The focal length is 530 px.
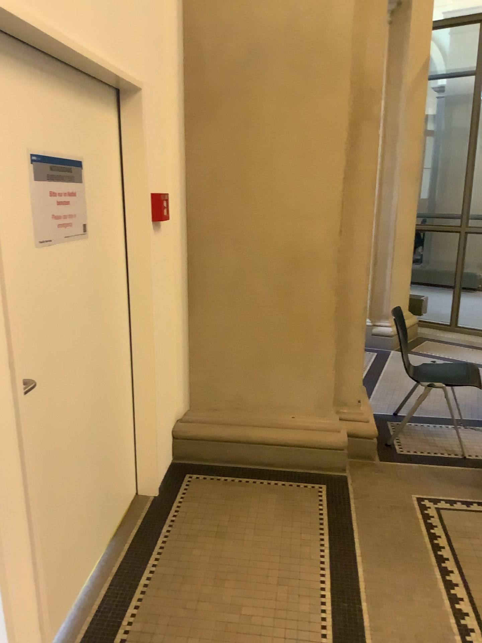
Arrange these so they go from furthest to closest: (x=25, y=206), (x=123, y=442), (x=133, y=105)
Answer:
1. (x=123, y=442)
2. (x=133, y=105)
3. (x=25, y=206)

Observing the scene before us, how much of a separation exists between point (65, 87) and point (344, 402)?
224cm

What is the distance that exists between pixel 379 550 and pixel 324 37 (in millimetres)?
2441

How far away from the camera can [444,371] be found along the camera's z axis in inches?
129

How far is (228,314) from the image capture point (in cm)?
303

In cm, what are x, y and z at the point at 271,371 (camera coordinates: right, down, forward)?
(18, 33, 307)

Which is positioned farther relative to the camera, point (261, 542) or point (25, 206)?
point (261, 542)

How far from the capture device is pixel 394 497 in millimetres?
2787

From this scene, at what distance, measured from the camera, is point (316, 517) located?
2629 mm

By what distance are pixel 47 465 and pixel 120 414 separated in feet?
2.65

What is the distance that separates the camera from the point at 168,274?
3.01 meters

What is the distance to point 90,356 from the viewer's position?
2166 millimetres

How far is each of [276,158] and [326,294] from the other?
2.53 ft

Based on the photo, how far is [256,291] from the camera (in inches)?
117

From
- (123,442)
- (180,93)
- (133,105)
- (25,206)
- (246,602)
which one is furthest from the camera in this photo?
(180,93)

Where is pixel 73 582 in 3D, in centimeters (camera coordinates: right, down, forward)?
(-64, 103, 205)

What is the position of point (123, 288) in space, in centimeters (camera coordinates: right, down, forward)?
(-55, -12, 252)

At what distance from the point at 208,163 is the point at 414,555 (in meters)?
2.15

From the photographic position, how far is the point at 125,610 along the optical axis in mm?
2041

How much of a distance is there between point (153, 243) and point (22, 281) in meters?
1.28

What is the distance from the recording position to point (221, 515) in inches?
104

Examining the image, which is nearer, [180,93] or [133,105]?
[133,105]
